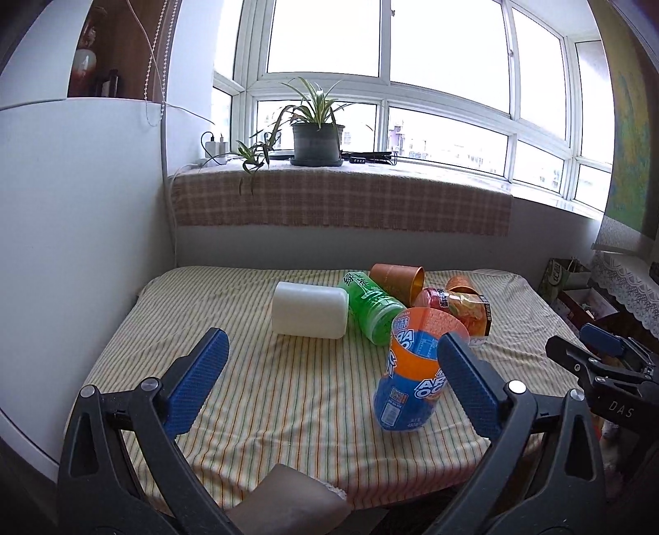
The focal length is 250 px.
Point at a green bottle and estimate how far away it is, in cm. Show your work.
Location: (374, 309)
Opposite edges: (357, 321), (382, 290)
Apparent size = sqrt((382 - 357)^2 + (321 - 290)^2) = 40 px
Real size: about 5.4 cm
Depth = focal length * real size / apparent size = 250 * 5.4 / 40 = 33.8 cm
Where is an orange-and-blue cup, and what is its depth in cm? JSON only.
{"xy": [408, 392], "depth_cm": 17.7}
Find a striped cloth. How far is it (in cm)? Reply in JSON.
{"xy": [289, 400], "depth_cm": 24.6}
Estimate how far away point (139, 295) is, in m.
0.414
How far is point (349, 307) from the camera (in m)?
0.364
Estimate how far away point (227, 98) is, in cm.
94.4
